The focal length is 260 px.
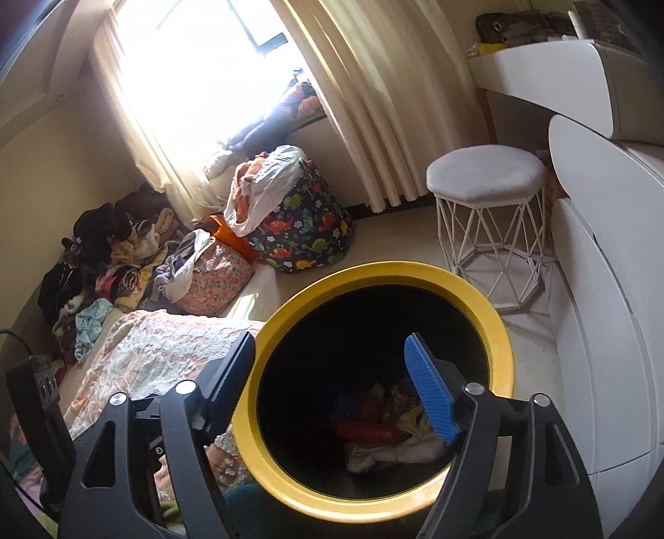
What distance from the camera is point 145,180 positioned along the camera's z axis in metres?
1.665

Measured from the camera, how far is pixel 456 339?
0.793 feet

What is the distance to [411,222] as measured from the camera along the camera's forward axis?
1263mm

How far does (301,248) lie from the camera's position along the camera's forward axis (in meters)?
1.216

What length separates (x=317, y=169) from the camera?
129.5cm

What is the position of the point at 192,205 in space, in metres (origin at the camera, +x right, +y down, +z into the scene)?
(-0.980, -0.477, 1.577)

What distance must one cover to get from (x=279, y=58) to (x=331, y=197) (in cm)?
104.7

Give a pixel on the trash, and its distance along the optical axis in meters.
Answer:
[390, 431], 0.309 meters

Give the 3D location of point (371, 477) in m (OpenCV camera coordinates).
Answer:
(0.056, 0.283, 0.264)

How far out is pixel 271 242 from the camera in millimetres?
1207

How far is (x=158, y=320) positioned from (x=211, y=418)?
24.40 inches

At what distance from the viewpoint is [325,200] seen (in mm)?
1214

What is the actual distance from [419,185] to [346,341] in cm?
105.6

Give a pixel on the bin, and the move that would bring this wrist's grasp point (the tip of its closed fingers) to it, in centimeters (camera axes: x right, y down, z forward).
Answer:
(386, 270), offset (6.4, -3.9, 16.1)

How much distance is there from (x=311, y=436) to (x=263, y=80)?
73.42 inches

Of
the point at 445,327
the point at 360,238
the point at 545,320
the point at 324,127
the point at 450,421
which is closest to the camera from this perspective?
the point at 450,421

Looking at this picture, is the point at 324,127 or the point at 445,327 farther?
the point at 324,127

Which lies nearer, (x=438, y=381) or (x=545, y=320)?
(x=438, y=381)

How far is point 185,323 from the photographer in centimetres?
48.5
